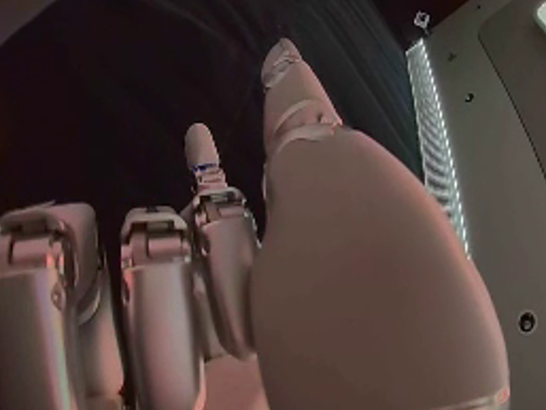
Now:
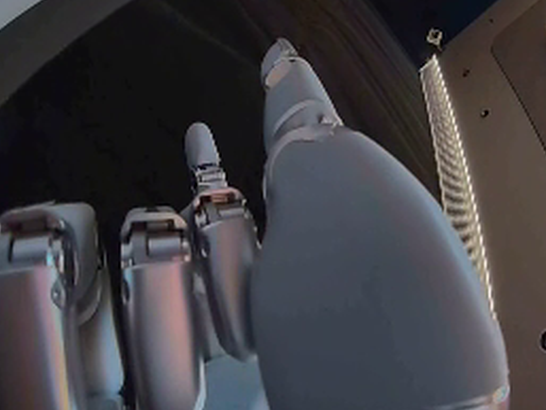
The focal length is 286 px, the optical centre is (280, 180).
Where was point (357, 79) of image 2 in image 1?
[342, 58]
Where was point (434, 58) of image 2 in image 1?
[421, 41]
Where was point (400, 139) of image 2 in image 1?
[385, 121]
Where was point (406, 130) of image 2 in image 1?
[391, 111]
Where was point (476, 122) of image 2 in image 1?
[461, 106]
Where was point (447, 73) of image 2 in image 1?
[433, 56]
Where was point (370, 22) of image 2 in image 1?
[357, 2]
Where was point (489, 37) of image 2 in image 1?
[476, 23]
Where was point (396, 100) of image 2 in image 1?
[380, 81]
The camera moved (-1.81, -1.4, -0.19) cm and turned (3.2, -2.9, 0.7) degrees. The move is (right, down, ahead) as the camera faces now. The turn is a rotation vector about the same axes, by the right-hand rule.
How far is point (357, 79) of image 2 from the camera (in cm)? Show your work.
In image 1: (342, 58)
Lens distortion: too large to triangulate
Depth by eye ≈ 146.4 cm
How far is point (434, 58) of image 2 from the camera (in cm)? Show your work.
In image 1: (421, 41)
Lens distortion: too large to triangulate
Depth by eye ≈ 257.5 cm
